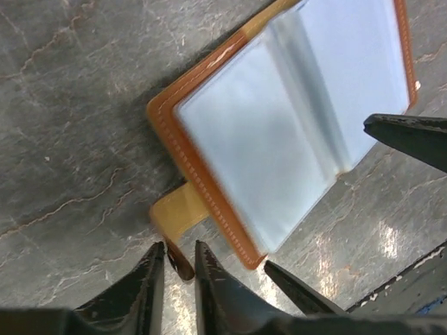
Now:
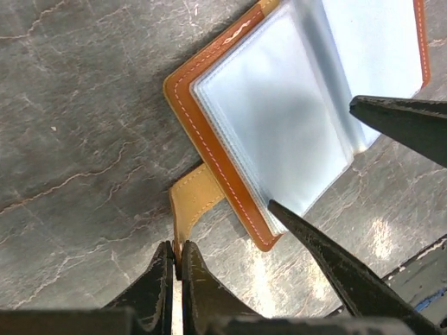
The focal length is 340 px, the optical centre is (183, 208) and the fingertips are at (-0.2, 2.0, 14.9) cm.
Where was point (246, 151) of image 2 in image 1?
[229, 172]
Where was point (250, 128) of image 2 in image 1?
[232, 149]
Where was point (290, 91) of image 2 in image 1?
[270, 114]
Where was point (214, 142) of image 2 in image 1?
[198, 162]
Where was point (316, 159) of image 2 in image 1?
[295, 181]
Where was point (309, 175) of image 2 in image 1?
[290, 197]
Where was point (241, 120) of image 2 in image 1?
[223, 141]
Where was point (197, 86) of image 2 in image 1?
[180, 109]
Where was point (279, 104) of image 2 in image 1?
[259, 126]
